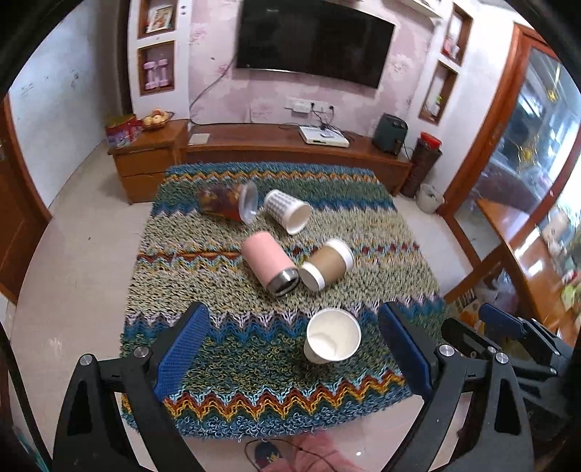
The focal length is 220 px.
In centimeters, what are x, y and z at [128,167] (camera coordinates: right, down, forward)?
(-101.6, -47.0, 106.1)

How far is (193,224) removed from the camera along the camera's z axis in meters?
0.441

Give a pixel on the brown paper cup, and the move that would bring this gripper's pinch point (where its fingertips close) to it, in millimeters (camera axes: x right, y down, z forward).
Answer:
(326, 264), offset (57, 0, 228)

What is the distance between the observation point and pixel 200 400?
0.796 ft

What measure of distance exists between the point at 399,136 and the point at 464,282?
116.5 centimetres

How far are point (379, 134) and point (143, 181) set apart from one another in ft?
5.678

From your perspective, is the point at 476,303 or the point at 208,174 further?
the point at 476,303

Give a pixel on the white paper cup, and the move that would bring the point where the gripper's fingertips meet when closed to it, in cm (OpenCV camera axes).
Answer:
(333, 340), offset (6.0, 10.4, 16.3)

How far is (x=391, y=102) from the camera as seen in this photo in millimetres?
1443

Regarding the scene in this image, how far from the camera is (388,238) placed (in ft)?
1.626

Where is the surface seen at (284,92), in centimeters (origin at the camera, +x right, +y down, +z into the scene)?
(-5.3, -108.2, 133.9)

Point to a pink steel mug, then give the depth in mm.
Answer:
[268, 264], 342 mm

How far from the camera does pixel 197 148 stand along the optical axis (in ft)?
3.973

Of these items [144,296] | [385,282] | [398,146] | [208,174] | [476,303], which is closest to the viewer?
[144,296]

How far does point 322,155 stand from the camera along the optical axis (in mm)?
1387

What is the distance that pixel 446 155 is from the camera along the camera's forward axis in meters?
1.569

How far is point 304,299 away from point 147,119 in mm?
1412

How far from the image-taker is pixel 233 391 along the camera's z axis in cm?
26.2

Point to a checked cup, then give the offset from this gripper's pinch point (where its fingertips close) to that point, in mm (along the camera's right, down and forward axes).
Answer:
[286, 211], offset (-9, -95, 290)

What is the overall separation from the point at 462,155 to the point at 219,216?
200.6 centimetres

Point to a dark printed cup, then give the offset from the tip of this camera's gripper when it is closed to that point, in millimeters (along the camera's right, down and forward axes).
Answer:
(221,200), offset (-136, -118, 287)

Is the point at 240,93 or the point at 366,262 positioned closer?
the point at 366,262

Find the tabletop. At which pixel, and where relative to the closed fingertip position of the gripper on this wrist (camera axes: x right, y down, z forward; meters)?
(225,366), offset (-0.097, 0.148, 0.154)
